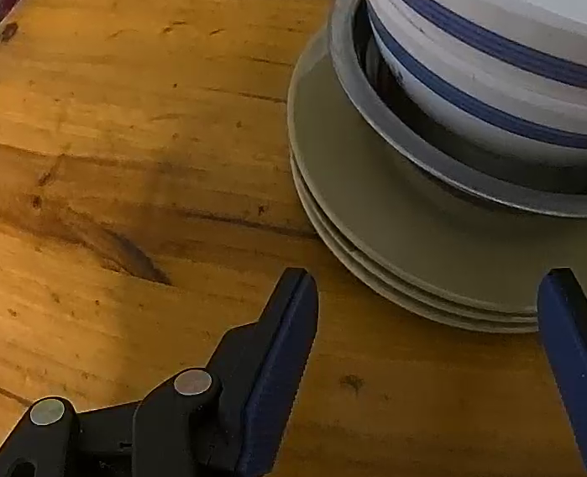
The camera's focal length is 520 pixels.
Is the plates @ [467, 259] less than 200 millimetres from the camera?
yes
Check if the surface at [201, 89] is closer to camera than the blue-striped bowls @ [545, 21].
no
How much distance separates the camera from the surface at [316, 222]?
16 centimetres
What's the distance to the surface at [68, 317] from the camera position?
17 centimetres
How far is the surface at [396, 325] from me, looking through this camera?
17 centimetres
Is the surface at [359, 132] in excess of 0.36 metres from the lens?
no
